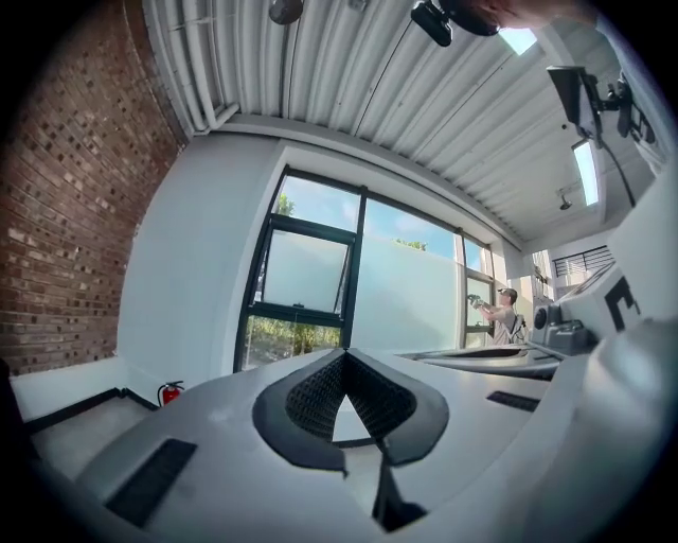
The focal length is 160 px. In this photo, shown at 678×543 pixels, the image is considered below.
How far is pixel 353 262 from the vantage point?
59.91 inches

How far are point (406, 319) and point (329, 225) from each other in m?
1.323

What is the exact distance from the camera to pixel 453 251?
6.940ft

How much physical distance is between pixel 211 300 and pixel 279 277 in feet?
2.424

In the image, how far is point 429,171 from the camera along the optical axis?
65.12 inches

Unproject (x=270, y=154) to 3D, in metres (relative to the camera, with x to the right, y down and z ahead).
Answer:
(-0.676, -1.100, 1.245)

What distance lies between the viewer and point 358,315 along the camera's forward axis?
1532 mm

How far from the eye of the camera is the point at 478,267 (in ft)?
7.329

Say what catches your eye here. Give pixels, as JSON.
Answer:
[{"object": "person", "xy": [507, 315]}]

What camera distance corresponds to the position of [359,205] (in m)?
1.689

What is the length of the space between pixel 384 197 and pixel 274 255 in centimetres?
145.4

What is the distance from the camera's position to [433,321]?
5.827ft

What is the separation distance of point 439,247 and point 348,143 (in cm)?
174.0

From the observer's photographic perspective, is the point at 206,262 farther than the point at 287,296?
No

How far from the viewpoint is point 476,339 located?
193.8 centimetres

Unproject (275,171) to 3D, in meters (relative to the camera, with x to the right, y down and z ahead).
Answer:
(-0.607, -0.911, 1.271)

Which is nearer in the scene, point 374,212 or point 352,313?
point 352,313

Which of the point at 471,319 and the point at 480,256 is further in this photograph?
the point at 480,256
